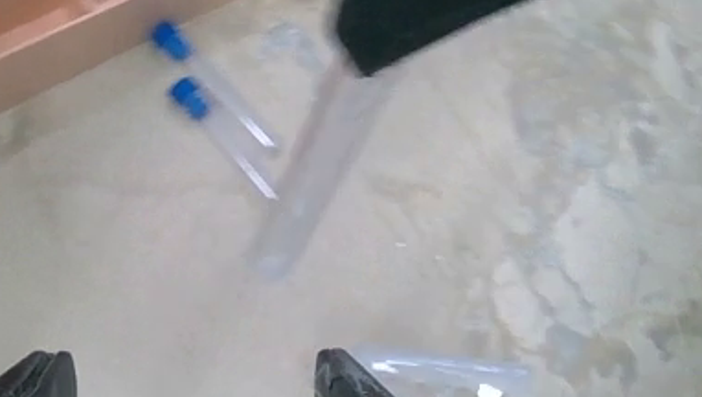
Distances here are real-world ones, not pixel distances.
Query: The point at (263, 70) to the point at (386, 355), how far?
Result: Approximately 5.9in.
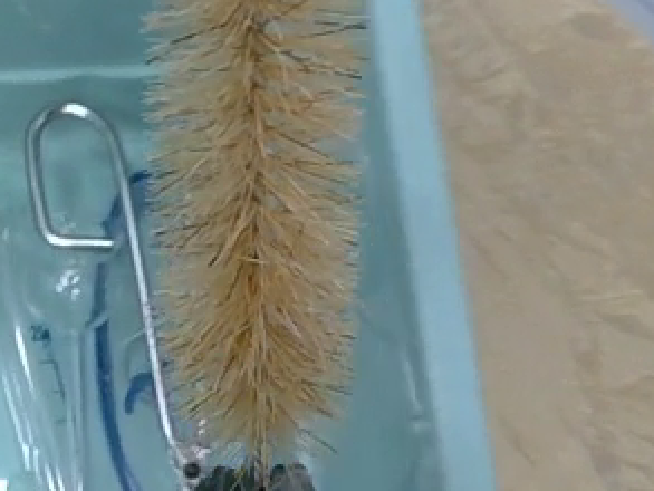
Query: The point at (244, 286) to the point at (103, 409), how far?
Result: Approximately 9.0in.
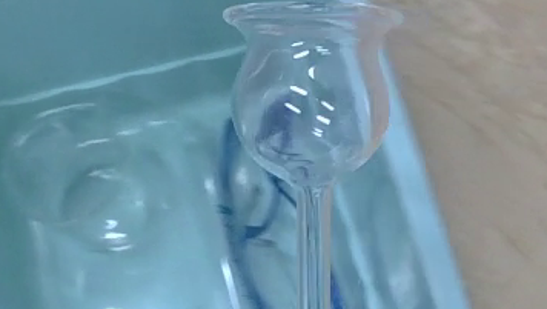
Query: The point at (143, 291) to the point at (225, 308), how far?
Result: Approximately 1.8in.
